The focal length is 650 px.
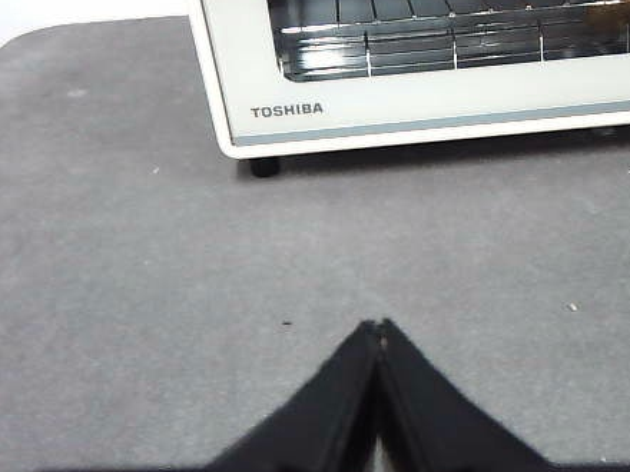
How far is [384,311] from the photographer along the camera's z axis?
30.3 centimetres

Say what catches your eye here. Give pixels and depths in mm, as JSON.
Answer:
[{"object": "oven", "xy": [480, 103], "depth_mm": 373}]

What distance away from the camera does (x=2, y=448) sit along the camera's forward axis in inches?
10.73

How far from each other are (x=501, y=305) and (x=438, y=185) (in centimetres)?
11.1

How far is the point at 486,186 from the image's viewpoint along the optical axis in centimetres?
37.8

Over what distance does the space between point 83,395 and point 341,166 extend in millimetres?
206

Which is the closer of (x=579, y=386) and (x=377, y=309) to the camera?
(x=579, y=386)

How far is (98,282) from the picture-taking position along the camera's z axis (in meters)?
0.353

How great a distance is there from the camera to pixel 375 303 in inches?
12.17

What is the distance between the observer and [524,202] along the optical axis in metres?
0.361

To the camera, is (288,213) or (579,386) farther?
(288,213)

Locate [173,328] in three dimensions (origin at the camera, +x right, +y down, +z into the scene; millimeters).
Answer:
(-66, 43, 315)

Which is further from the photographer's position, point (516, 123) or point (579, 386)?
point (516, 123)

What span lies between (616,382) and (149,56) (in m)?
0.530

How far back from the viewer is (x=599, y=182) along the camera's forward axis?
36.7 centimetres

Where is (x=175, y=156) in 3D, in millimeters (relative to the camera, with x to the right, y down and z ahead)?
(-96, -55, 460)

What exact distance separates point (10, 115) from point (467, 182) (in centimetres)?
38.5

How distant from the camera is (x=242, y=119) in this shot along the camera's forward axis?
38.1cm
